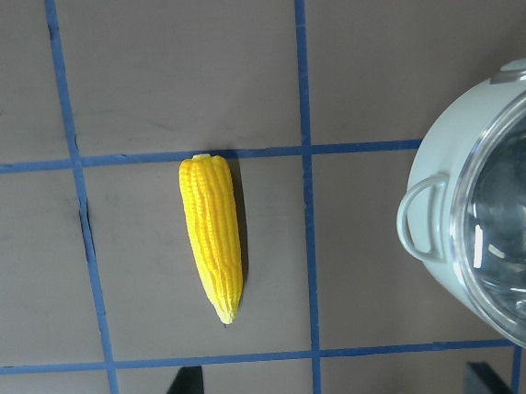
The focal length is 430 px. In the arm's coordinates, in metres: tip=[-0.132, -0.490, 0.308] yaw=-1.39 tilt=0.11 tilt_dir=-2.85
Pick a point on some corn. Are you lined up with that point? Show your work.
Corn: pixel (205, 174)
Where the gripper would land: (304, 214)
Error right in the image ≈ -0.095 m
Error up in the image ≈ 0.049 m
Image right, in the arm's axes = (cos(yaw), sin(yaw)) = (cos(-1.39), sin(-1.39)) = (0.180, -0.984)
Image up, in the arm's axes = (-sin(yaw), cos(yaw)) = (0.984, 0.180)
Move = error right · image right + error up · image up = -0.095 · (0.180, -0.984) + 0.049 · (0.984, 0.180) = (0.031, 0.102) m
New position = tip + move = (-0.132, -0.490) + (0.031, 0.102) = (-0.101, -0.388) m
Distance to move = √(0.031² + 0.102²) = 0.107 m
Lined up (within 0.02 m)? 0.107 ≥ 0.02, so no
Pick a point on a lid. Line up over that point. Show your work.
Lid: pixel (520, 207)
Where the gripper would land: (304, 214)
Error right in the image ≈ 0.212 m
Error up in the image ≈ 0.014 m
Image right, in the arm's axes = (cos(yaw), sin(yaw)) = (cos(-1.39), sin(-1.39)) = (0.180, -0.984)
Image up, in the arm's axes = (-sin(yaw), cos(yaw)) = (0.984, 0.180)
Move = error right · image right + error up · image up = 0.212 · (0.180, -0.984) + 0.014 · (0.984, 0.180) = (0.052, -0.206) m
New position = tip + move = (-0.132, -0.490) + (0.052, -0.206) = (-0.080, -0.696) m
Distance to move = √(0.052² + (-0.206)²) = 0.212 m
Lined up before moving (within 0.02 m)? 0.212 ≥ 0.02, so no
